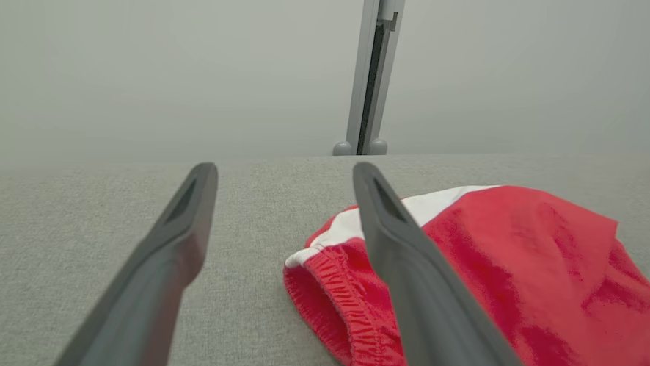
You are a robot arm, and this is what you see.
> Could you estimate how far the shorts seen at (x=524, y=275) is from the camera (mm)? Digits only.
235
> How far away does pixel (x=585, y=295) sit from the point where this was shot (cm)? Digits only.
24.0
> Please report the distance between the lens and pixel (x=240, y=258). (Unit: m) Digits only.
0.270
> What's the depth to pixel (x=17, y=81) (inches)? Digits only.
23.1
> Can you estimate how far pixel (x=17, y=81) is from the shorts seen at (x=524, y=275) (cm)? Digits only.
81.0
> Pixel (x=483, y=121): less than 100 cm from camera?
yes
